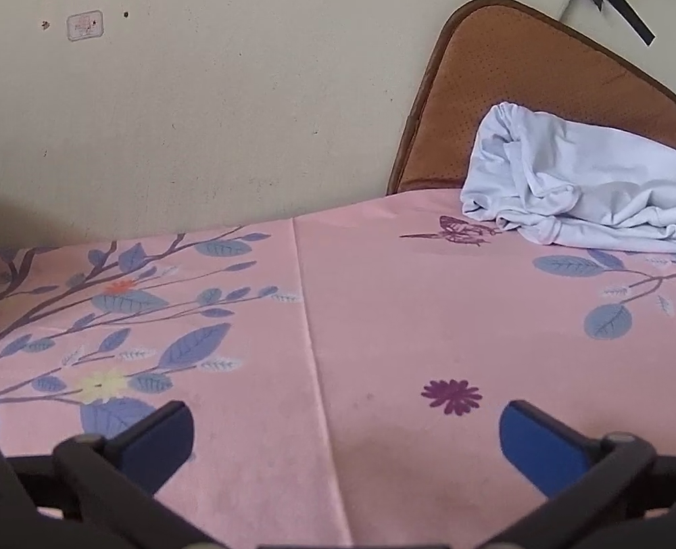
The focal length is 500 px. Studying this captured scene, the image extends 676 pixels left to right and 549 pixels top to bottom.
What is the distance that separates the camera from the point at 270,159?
43.9 centimetres

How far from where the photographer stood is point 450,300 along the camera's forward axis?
28.4 cm

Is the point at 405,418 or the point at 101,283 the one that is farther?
the point at 101,283

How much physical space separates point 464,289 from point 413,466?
141mm

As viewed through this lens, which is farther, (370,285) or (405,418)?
(370,285)

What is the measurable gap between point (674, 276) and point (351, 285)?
0.712ft

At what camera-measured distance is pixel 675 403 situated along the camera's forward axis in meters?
0.184

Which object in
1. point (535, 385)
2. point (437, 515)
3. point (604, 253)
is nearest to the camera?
point (437, 515)

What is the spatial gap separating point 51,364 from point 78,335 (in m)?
0.034

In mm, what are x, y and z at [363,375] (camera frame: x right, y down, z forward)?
(12, 47, 230)

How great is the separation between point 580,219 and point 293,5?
0.950 feet

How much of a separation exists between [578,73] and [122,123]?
437 millimetres

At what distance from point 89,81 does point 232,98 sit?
129 mm

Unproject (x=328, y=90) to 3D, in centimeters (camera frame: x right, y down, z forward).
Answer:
(-0.9, -16.1, 42.4)

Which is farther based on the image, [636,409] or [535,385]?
[535,385]

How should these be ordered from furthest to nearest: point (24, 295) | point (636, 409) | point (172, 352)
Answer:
point (24, 295) > point (172, 352) > point (636, 409)

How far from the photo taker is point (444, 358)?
23.5 centimetres

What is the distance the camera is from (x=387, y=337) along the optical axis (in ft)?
0.839

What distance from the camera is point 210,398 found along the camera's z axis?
220mm

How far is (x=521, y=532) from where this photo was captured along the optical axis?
0.062 m

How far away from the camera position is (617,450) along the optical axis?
83 mm

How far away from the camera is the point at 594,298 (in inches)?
10.60

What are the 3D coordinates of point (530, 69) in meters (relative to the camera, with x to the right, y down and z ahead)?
(0.183, -0.197, 0.430)
